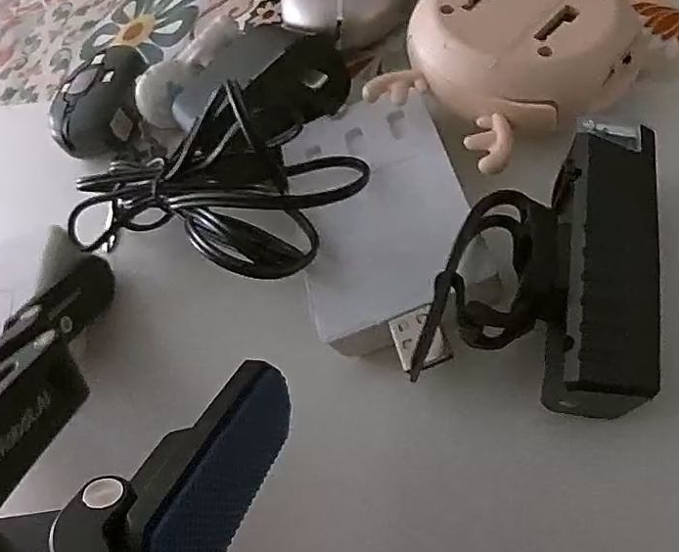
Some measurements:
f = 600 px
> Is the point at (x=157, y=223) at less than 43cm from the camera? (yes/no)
Yes
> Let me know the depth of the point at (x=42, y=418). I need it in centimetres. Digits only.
13.5
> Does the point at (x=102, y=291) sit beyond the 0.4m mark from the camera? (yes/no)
No
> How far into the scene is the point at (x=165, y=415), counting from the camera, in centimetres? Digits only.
18.2
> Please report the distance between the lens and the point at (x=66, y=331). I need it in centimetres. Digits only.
17.7
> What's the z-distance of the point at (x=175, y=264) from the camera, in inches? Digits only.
8.2
